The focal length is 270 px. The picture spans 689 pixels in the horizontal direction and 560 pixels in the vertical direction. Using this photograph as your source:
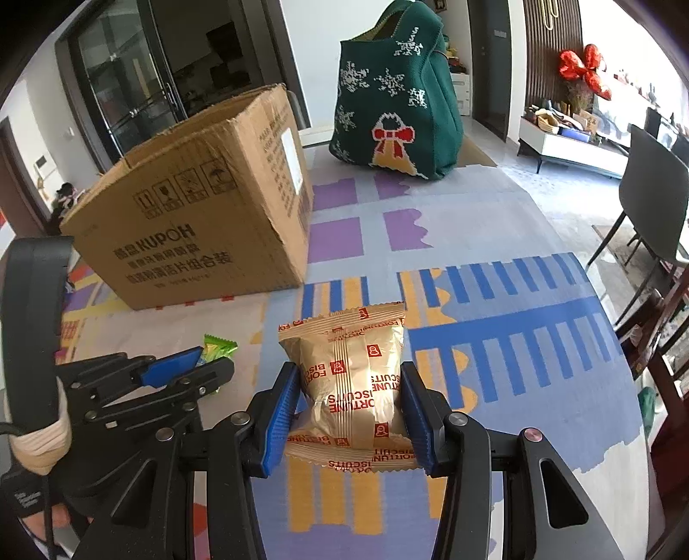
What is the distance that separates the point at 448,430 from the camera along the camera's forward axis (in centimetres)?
7.0

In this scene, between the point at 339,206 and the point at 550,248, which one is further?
the point at 339,206

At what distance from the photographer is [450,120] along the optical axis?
9.70 inches

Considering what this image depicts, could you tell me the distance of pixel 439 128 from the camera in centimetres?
24.2

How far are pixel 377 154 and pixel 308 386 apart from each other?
0.940 feet

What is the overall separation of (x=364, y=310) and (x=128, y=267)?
22.6 cm

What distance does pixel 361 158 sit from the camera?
1.027 feet

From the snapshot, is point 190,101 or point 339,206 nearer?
point 339,206

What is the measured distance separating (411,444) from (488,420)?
0.283 ft

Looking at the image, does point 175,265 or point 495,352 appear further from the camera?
point 175,265

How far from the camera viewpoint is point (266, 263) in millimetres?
198

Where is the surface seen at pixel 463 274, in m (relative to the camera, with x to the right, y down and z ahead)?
(0.097, -0.019, 0.210)

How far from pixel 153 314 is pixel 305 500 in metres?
0.249

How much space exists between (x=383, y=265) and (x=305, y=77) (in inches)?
49.36

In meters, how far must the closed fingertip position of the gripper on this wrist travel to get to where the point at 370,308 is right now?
0.032

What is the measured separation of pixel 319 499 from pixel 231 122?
221 millimetres

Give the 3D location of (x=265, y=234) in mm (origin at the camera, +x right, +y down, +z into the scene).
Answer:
(-57, -43, 174)

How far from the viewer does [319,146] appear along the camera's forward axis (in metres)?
0.440

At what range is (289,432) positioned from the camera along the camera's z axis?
0.302 feet

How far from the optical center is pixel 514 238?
224 mm

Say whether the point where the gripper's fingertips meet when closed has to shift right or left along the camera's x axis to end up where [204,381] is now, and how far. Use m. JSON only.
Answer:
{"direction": "left", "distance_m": 0.087}

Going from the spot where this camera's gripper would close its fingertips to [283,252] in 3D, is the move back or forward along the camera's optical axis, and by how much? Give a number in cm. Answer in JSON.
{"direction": "forward", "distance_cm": 6.1}

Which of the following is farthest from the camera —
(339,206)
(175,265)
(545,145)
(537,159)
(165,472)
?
(537,159)

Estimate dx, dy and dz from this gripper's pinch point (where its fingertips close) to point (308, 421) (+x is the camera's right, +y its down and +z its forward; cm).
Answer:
(-1.6, 1.0, -3.8)

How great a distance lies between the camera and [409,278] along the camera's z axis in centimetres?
21.6

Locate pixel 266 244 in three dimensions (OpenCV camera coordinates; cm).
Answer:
(-5.9, -3.8, 18.1)

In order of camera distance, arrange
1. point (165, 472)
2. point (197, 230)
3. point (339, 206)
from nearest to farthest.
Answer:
point (165, 472), point (197, 230), point (339, 206)
